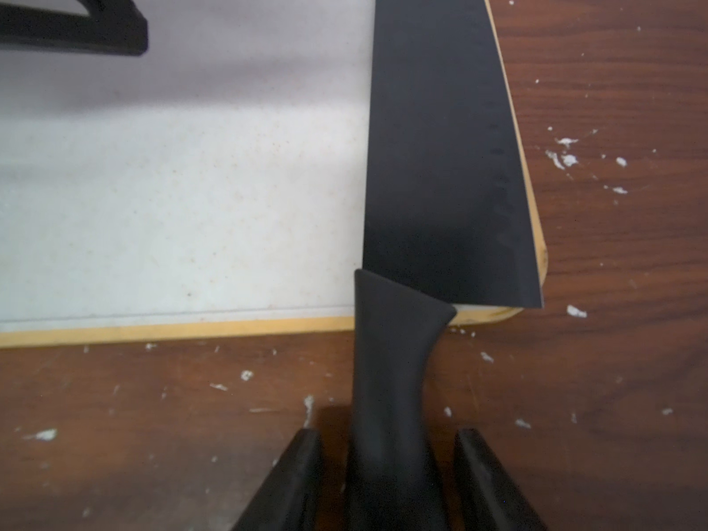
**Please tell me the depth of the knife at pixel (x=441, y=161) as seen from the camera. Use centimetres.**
roughly 13.4 cm

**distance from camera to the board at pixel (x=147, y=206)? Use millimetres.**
roughly 133 mm

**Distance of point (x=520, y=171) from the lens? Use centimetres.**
roughly 13.1 cm

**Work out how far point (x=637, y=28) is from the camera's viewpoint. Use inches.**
roughly 6.5 in

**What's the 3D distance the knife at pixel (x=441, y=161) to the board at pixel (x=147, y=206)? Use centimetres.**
roughly 13.0 cm

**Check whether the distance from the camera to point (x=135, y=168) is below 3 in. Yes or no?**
no

